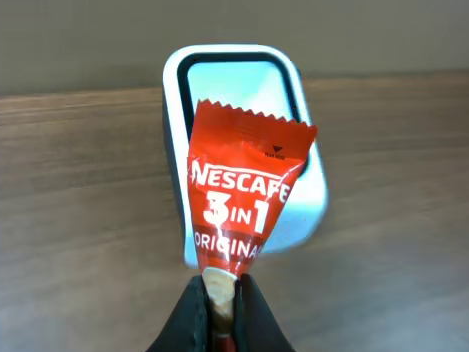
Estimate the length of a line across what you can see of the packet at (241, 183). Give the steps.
Actual size ~ 5.6 cm
Edge pixels: (212, 306), (258, 113)
Apparent size = sqrt((258 - 212)**2 + (306 - 113)**2) = 198 px
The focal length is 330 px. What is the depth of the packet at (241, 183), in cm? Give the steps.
Distance from the camera = focal length * actual size / apparent size = 330 * 5.6 / 198 = 9.3 cm
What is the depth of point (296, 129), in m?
0.095
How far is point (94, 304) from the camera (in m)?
0.201
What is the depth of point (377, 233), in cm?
26.6
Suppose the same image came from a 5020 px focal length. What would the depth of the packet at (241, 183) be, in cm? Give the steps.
Distance from the camera = focal length * actual size / apparent size = 5020 * 5.6 / 198 = 142.0 cm
